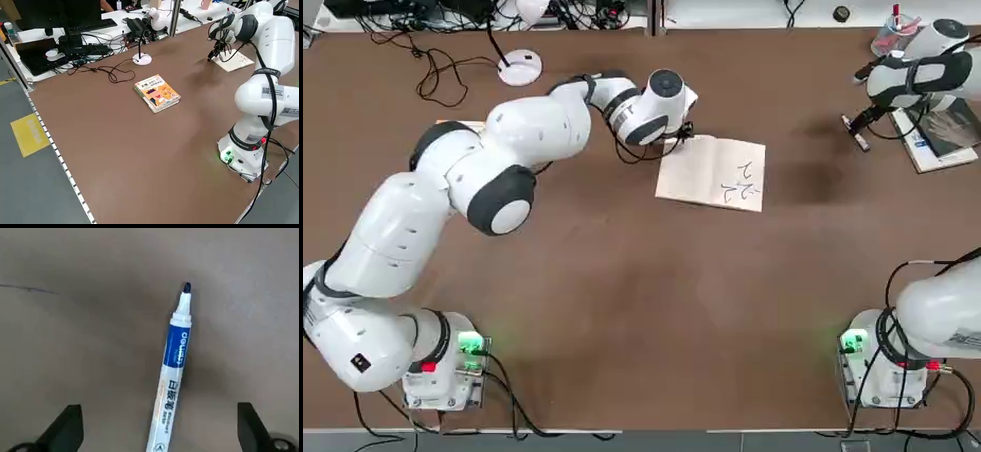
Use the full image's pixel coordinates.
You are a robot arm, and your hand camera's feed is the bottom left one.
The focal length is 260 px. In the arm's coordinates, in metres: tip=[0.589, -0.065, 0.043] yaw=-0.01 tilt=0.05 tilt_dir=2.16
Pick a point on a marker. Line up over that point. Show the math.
Marker: at (170, 396)
Spot straight below the gripper: (165, 389)
Gap right in the image ≈ 0.003 m
Gap up in the image ≈ -0.005 m
Image right, in the arm's axes = (cos(yaw), sin(yaw)) = (cos(-0.01), sin(-0.01)) = (1.000, -0.010)
Image up, in the arm's axes = (-sin(yaw), cos(yaw)) = (0.010, 1.000)
Move = gap right × image right + gap up × image up = 0.003 × (1.000, -0.010) + (-0.005) × (0.010, 1.000) = (0.003, -0.005) m
Goal = tip + move = (0.589, -0.065) + (0.003, -0.005) = (0.592, -0.070) m
Length of the move = √(0.003² + (-0.005)²) = 0.006 m
Lined up to begin with (within 0.02 m)? 0.006 < 0.02, so yes
